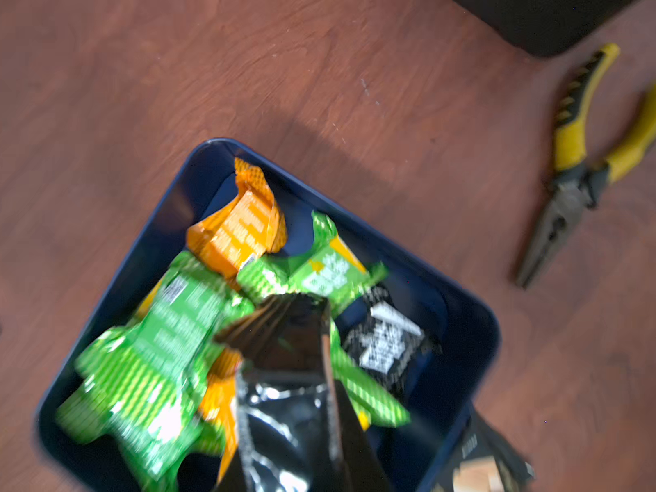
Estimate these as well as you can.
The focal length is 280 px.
[request] I need to know if point (276, 26) is closer than 10 centimetres to the camera. Yes or no?
[reply] no
[request] I need to know if point (428, 201) is closer than 30 centimetres to the camera. Yes or no?
[reply] yes
[request] I need to know if point (569, 94) is closer than 40 centimetres to the camera. Yes or no?
[reply] yes
[request] I need to know if point (359, 326) is closer than 40 centimetres to the camera. Yes or no?
[reply] yes
[request] I need to know if point (158, 190) is closer than 10 centimetres to the camera. Yes or no?
[reply] no
[request] I need to know if point (327, 83) is closer than 10 centimetres to the camera. Yes or no?
[reply] no
[request] Tell me the distance from the camera to point (230, 290). [centimetres] Round it.
[reply] approximately 17 centimetres
[request] In the actual world, point (327, 83) is how far from point (569, 94), in centimetres? Round it.
[reply] approximately 17 centimetres
